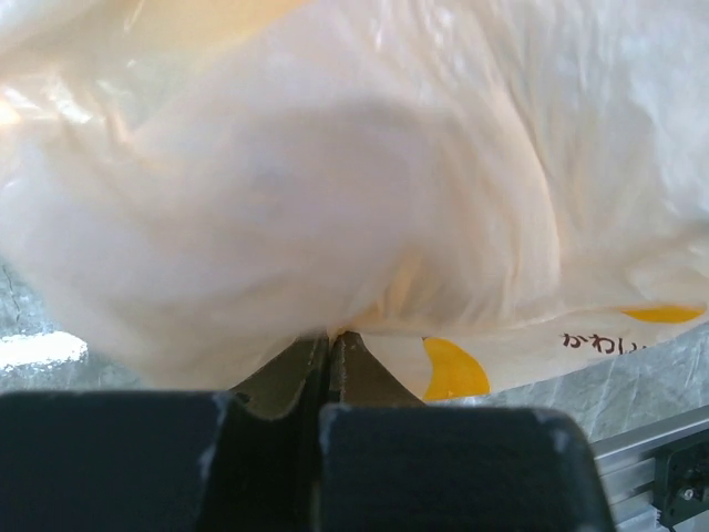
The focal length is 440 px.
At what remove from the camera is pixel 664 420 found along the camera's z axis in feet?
1.178

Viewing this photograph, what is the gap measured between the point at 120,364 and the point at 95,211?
6.9 cm

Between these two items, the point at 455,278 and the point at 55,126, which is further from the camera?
the point at 455,278

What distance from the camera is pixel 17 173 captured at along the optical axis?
0.551ft

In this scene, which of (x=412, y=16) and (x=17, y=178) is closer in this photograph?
(x=17, y=178)

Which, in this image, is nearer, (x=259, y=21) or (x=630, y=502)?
(x=259, y=21)

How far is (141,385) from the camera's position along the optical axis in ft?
0.657

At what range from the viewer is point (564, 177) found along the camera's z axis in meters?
0.237

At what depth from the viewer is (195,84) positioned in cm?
18.3

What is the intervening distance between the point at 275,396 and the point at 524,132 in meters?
0.206

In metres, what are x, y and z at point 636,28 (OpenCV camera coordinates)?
(0.153, -0.130, 0.232)

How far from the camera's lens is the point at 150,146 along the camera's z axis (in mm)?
181

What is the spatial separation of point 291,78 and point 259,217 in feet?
0.209

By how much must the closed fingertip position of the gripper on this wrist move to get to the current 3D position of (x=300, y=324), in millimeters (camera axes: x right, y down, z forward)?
(-18, 8, 50)

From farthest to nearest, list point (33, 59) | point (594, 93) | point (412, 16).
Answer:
point (594, 93)
point (412, 16)
point (33, 59)

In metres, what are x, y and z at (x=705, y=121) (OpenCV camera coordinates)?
(0.195, -0.082, 0.238)

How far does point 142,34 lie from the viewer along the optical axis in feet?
0.576

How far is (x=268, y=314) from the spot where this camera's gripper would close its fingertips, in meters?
0.059

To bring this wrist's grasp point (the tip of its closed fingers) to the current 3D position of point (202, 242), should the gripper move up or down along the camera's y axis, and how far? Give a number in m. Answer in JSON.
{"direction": "up", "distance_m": 0.029}

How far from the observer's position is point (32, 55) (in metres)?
0.164

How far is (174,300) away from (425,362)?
0.111 meters

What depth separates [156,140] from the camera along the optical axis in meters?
0.181

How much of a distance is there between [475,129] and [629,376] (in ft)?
0.815

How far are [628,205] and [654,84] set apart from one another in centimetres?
6.8

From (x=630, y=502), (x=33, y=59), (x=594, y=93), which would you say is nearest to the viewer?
(x=33, y=59)

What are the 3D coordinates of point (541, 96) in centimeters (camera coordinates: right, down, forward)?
(10.0, -9.1, 22.8)

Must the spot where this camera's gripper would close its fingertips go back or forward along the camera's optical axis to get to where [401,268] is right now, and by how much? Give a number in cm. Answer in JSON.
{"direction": "forward", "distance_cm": 5.9}
